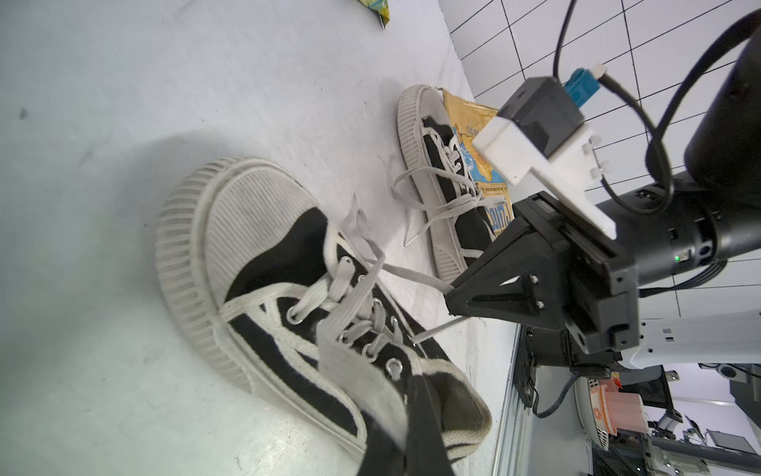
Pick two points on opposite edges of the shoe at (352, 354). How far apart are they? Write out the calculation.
True size ≈ 18.9 cm
Opposite edges: (166, 201), (472, 452)
Size in the image = √((472 − 166)² + (452 − 201)²) = 396 px
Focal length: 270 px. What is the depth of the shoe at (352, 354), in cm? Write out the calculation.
Depth = focal length × true size ÷ size in the image = 270 × 18.9 ÷ 396 = 12.9 cm
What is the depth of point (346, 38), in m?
0.266
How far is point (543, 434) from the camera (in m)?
0.486
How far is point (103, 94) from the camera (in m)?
0.124
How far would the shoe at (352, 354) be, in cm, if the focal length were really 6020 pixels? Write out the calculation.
Depth = focal length × true size ÷ size in the image = 6020 × 18.9 ÷ 396 = 287.3 cm
